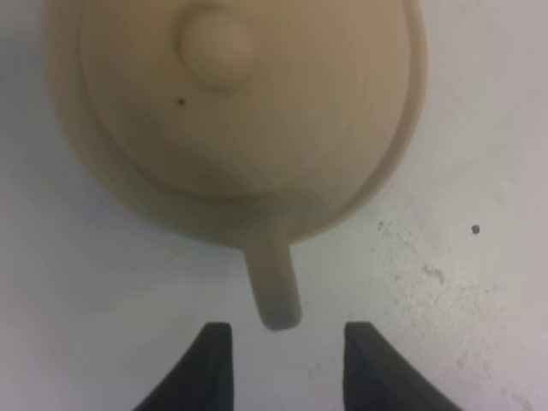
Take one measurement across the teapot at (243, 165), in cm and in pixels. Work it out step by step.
Real size ≈ 10.7 cm
Opposite edges: (83, 165), (396, 165)
Size in the image = 396 - 83 = 313 px
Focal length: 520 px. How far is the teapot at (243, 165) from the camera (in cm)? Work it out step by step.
Depth = focal length · real size / size in the image = 520 · 10.7 / 313 = 17.8 cm
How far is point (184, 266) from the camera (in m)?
0.190
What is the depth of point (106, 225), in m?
0.187
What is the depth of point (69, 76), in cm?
17.0
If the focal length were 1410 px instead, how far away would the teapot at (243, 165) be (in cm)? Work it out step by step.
Depth = focal length · real size / size in the image = 1410 · 10.7 / 313 = 48.2 cm
